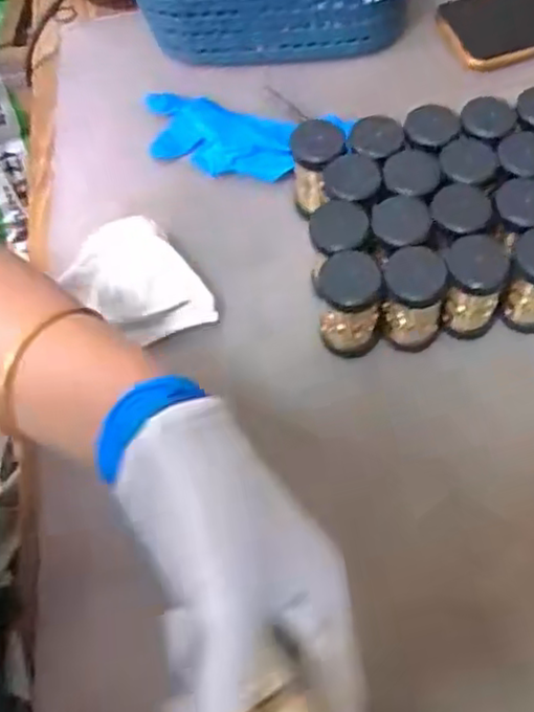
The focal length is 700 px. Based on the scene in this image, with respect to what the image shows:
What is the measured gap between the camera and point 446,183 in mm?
391

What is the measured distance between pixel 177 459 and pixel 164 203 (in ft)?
0.875

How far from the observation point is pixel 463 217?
1.243ft

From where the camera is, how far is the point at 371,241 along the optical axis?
379 mm

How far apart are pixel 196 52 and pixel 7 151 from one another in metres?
0.394

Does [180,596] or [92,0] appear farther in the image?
[92,0]

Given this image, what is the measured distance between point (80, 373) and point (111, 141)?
27.1cm

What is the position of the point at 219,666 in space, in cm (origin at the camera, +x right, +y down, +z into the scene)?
(-1.6, 11.3, 28.1)

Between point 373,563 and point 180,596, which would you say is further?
point 373,563

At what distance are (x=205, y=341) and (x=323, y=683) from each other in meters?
0.217

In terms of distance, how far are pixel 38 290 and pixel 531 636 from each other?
11.55 inches

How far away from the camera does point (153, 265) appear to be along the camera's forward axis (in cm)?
43.7

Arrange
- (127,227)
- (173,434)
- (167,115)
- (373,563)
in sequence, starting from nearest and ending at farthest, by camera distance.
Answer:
(173,434) → (373,563) → (127,227) → (167,115)

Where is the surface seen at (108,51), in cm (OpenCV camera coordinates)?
(-12.9, -24.9, 56.5)

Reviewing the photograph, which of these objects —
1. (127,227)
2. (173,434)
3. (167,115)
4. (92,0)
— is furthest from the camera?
(92,0)

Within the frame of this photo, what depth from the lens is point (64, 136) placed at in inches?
21.21

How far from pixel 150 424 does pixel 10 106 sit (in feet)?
2.168

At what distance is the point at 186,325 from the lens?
43.2 centimetres

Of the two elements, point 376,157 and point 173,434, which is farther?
point 376,157

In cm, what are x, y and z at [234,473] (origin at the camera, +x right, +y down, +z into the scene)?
(-1.2, 4.4, 28.1)

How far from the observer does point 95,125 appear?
0.536 metres

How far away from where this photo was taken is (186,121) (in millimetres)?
498

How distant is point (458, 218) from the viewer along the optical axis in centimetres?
37.9
